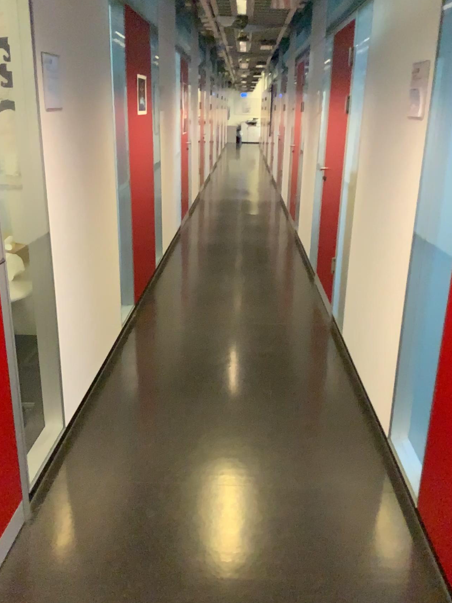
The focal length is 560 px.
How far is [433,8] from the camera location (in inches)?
82.5

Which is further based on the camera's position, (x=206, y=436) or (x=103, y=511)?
(x=206, y=436)

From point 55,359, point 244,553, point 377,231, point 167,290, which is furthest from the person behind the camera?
point 167,290

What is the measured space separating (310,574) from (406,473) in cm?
70

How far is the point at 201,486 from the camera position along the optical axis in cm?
236

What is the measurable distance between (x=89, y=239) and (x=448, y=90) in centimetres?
182

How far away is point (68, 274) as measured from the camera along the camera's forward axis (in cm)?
262

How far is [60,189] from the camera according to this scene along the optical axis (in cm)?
246

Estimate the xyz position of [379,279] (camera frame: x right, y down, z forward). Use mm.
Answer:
(790, -113, 2876)

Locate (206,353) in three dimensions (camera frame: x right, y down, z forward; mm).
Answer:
(-122, 337, 3625)

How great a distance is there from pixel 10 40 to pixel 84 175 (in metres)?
0.97

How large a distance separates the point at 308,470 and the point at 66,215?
1.57m

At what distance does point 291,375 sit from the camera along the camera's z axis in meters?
3.36

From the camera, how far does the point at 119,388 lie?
316 cm

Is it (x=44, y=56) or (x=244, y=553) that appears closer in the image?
(x=244, y=553)

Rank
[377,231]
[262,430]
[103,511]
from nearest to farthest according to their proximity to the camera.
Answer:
1. [103,511]
2. [262,430]
3. [377,231]

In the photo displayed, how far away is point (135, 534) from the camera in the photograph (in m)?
2.09

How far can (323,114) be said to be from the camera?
188 inches

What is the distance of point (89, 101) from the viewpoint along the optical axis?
2781 mm

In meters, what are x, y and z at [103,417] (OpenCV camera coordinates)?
(-0.62, 0.59, 2.86)

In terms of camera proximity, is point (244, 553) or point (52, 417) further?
point (52, 417)

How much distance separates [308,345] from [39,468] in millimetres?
1863

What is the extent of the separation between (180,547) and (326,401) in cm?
130
